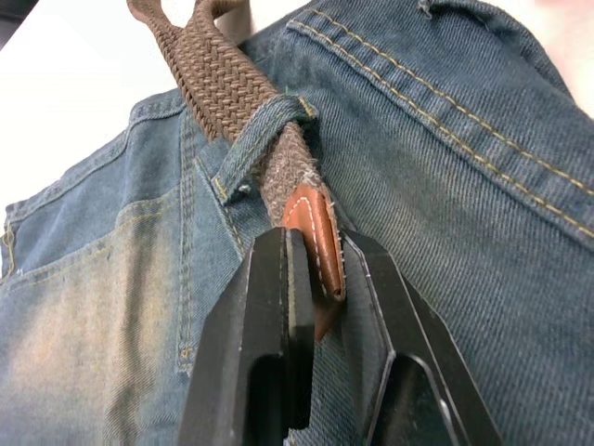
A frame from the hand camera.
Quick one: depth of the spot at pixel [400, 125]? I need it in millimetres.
~107 mm.
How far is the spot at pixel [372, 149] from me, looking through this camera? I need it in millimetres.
~114 mm.
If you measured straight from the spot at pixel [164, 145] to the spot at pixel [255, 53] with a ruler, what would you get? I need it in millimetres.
~68 mm.
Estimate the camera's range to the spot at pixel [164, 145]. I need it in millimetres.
~192 mm.
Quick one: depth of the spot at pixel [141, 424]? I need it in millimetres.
~139 mm.
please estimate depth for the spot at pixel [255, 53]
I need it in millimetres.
~166 mm.
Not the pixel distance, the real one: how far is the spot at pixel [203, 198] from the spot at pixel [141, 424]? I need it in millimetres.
~91 mm.
